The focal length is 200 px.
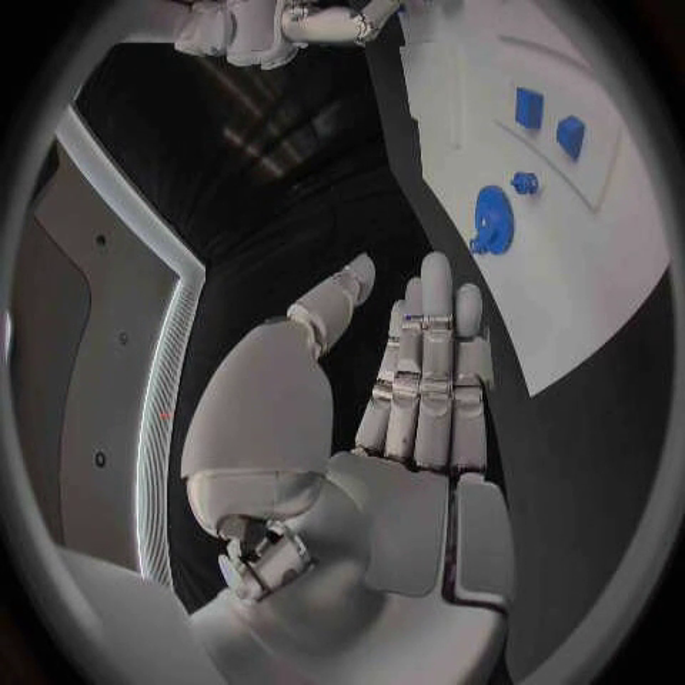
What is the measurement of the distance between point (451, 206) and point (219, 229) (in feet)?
4.975

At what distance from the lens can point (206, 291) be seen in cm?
132.1

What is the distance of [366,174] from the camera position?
937mm

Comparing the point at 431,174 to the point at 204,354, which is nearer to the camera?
the point at 431,174

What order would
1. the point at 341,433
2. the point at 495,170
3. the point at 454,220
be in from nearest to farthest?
the point at 495,170 < the point at 454,220 < the point at 341,433

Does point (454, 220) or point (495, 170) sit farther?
point (454, 220)

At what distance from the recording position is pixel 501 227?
0.463 ft

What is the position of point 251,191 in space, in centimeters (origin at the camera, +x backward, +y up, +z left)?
(-100.2, 76.1, 59.2)

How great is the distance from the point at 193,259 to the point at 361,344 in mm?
1576

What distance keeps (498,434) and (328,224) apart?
973 millimetres

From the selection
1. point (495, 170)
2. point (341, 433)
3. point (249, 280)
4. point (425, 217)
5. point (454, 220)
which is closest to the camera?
point (495, 170)

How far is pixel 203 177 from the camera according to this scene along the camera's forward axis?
84.2 centimetres

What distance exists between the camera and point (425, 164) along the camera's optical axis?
0.295m

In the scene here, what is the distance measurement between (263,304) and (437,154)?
0.931 meters

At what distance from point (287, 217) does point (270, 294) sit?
457mm

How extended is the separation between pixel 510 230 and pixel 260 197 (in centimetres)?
132.2

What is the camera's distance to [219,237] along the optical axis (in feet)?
3.997

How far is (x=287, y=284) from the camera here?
0.926m

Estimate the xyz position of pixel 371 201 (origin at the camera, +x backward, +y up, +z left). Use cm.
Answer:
(-86.1, 55.7, -12.9)

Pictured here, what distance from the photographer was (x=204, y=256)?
133.1cm

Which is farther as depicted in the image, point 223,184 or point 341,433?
point 223,184

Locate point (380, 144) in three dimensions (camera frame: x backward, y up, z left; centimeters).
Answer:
(-82.8, 85.2, -18.6)

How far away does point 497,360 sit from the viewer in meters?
0.238
